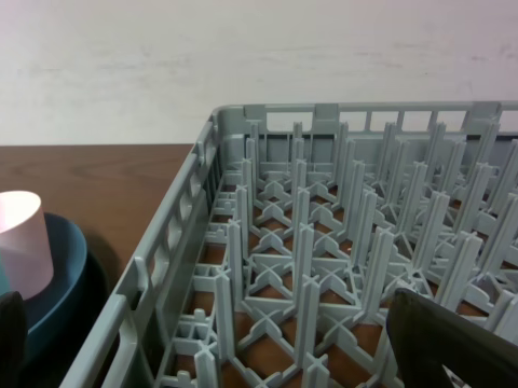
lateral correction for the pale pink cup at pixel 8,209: left
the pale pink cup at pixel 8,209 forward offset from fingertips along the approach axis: 21.3 cm
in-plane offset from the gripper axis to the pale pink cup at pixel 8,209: left: 18.7 cm; down: 7.7 cm
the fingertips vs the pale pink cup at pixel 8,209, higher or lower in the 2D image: lower
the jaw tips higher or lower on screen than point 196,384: higher
